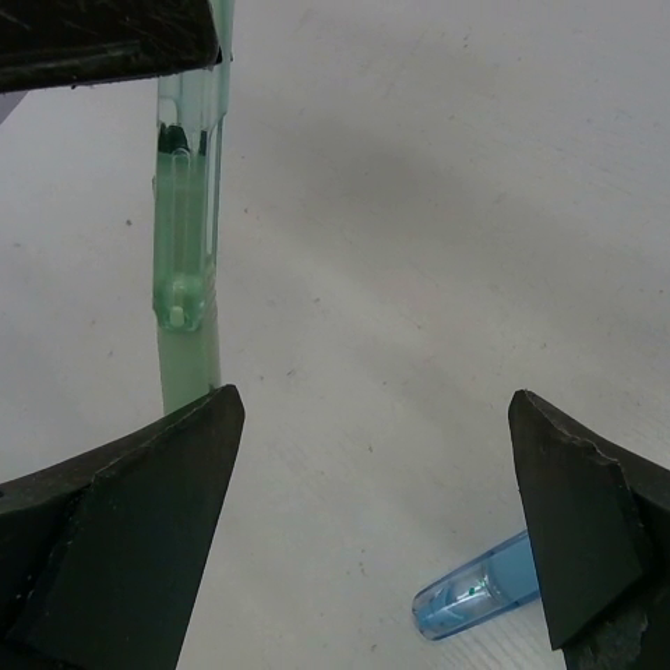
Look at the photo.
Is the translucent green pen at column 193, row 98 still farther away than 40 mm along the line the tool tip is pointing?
nope
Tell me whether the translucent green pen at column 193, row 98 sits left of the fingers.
yep
